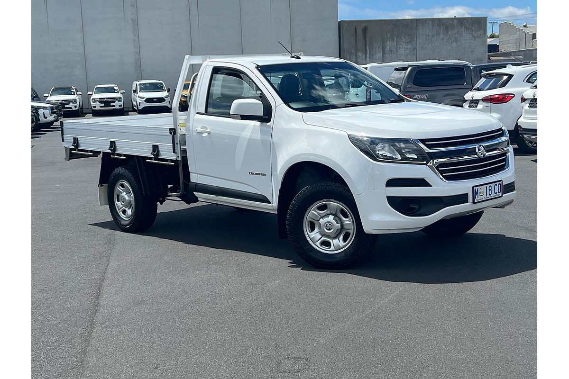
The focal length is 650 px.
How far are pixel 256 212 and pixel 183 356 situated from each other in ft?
16.6

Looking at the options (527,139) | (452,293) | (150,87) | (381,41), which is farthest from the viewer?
(381,41)

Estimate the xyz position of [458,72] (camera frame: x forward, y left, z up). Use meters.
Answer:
(18.30, -4.90, 3.31)

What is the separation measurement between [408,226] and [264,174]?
1.61m

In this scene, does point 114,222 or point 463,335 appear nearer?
point 463,335

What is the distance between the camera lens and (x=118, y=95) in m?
37.1

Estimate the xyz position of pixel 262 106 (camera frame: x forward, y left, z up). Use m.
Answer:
(6.31, 0.21, 0.81)

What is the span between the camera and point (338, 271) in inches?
233

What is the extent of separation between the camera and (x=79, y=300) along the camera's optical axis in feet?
17.9

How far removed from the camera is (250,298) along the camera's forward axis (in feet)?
17.2

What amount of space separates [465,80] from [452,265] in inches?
525

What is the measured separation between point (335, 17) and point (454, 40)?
32.2 feet

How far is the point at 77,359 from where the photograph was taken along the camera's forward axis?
4160mm

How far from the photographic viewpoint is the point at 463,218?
22.7 ft

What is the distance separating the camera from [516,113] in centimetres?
1424

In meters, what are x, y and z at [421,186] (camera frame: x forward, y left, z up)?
(5.45, -1.15, 0.03)

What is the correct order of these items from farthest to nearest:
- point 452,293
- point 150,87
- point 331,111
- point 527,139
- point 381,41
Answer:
point 381,41, point 150,87, point 527,139, point 331,111, point 452,293

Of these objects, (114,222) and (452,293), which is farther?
(114,222)

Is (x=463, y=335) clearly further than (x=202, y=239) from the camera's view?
No

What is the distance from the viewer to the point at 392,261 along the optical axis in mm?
6191

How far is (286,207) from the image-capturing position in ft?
21.1

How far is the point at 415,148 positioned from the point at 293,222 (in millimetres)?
1364

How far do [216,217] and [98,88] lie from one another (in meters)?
31.0
